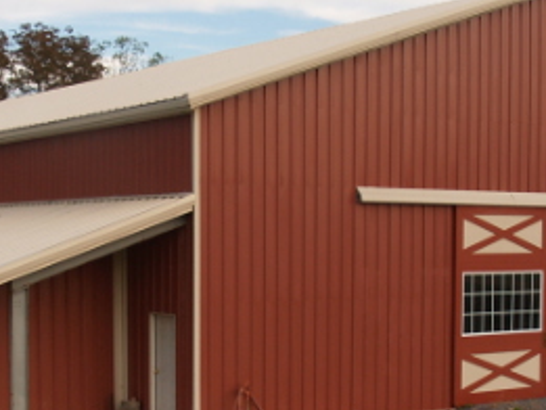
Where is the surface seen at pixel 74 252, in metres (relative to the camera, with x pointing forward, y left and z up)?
(13.68, 2.54, -0.60)

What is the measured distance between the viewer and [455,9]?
1750 cm

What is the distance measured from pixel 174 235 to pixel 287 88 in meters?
2.69

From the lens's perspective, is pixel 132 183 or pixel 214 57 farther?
pixel 214 57

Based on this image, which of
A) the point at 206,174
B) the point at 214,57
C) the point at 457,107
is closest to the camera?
the point at 206,174

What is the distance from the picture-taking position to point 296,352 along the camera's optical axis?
15639 millimetres

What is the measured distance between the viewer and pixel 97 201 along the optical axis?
16761 millimetres

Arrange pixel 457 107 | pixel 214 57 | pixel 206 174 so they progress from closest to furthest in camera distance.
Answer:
pixel 206 174 → pixel 457 107 → pixel 214 57

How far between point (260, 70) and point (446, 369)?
5.92 m

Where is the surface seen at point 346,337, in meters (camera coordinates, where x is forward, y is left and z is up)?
(16.20, -1.09, -1.98)

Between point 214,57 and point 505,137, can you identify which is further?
point 214,57

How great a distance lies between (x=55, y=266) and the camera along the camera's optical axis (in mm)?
13665

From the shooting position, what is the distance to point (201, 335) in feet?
47.8

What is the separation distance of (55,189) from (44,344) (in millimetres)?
3760

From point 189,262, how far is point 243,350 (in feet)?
4.94

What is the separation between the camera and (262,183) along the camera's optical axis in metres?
15.3

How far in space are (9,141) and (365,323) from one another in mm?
7641

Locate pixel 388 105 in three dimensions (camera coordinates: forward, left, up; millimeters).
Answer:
(16685, -1769, 1535)

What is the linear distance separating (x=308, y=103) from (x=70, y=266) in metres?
4.33

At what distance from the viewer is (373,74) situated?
16493 mm

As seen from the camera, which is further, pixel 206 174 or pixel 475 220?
pixel 475 220

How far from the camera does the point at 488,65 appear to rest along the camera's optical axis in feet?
58.9

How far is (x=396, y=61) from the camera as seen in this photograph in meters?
16.8
